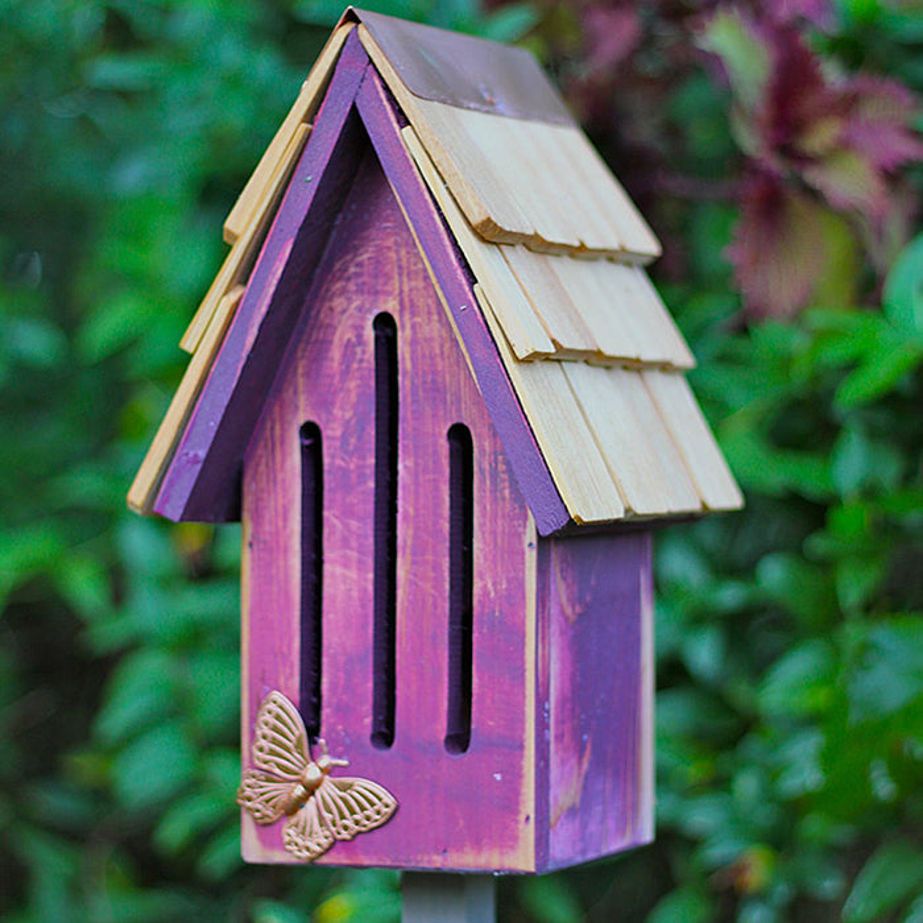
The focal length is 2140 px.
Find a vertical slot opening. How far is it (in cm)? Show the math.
Pixel: (384, 530)
Opposite edges: (384, 748), (388, 317)
Size in the image = sqrt((388 - 384)^2 + (748 - 317)^2) = 431 px
Real size: about 18.4 cm
Depth = focal length * real size / size in the image = 2140 * 18.4 / 431 = 91.4 cm
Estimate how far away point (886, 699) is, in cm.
110.5
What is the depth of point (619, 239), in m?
0.971
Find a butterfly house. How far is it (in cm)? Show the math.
Pixel: (439, 464)
Opposite edges: (419, 29), (459, 866)
Size in the image = sqrt((459 - 419)^2 + (866 - 29)^2) = 838 px
Real size: about 35.4 cm
Depth = focal length * real size / size in the image = 2140 * 35.4 / 838 = 90.4 cm
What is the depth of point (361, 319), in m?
0.911
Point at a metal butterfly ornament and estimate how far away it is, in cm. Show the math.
Pixel: (306, 786)
Opposite edges: (253, 732), (354, 836)
Size in the image = sqrt((354 - 253)^2 + (836 - 732)^2) = 145 px
Real size: about 6.1 cm
Depth = focal length * real size / size in the image = 2140 * 6.1 / 145 = 90.0 cm
